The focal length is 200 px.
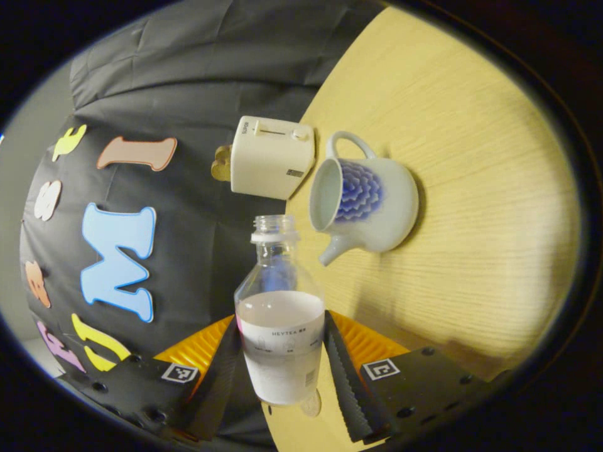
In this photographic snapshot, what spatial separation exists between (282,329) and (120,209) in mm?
667

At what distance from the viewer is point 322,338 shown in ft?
0.390

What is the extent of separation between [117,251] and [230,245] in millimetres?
378

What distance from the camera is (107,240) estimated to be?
0.408 meters

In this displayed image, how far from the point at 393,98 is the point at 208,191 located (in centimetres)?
54.5

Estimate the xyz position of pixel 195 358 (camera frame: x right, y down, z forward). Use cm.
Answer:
(-5.1, 7.6, 6.9)

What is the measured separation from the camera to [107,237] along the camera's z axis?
409 mm

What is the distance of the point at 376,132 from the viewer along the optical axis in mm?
187

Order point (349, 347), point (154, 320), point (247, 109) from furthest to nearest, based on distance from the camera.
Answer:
point (247, 109) > point (154, 320) > point (349, 347)

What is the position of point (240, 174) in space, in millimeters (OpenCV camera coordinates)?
(-120, -119, 380)

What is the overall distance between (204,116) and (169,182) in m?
0.323

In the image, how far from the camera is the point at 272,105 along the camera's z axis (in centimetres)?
59.8

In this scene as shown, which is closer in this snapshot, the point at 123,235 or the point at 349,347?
the point at 349,347

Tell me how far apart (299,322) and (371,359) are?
4.9 cm

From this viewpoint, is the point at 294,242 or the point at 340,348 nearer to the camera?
the point at 340,348

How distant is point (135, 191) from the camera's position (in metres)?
0.468

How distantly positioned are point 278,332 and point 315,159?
0.351 metres

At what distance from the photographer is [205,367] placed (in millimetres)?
63

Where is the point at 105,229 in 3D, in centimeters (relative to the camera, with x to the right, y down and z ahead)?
(-61.9, 0.9, 41.0)

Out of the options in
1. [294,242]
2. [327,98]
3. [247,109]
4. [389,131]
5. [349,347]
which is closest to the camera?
[349,347]

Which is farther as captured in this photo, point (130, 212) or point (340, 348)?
point (130, 212)

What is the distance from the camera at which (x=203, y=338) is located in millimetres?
90

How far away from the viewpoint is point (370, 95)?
0.614ft
